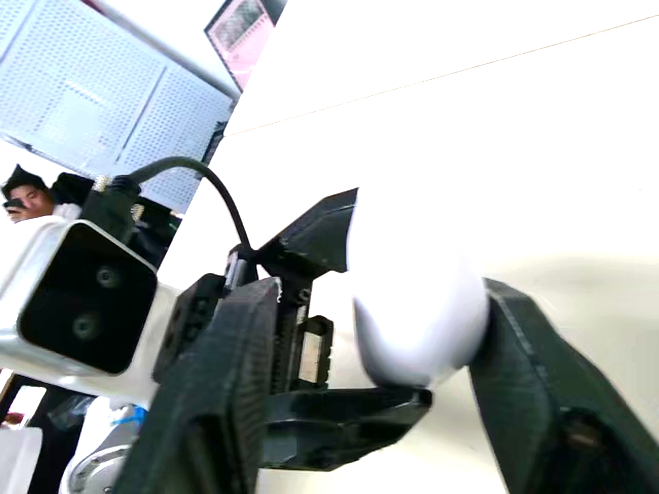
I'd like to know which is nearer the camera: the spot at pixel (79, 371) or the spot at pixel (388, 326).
The spot at pixel (388, 326), by the look of it.
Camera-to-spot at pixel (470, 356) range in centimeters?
Roughly 7.7 cm from the viewpoint.
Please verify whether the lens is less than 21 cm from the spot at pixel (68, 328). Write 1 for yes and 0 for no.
1
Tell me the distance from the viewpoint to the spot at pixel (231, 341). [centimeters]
The spot at pixel (231, 341) sits about 6.8 cm away.
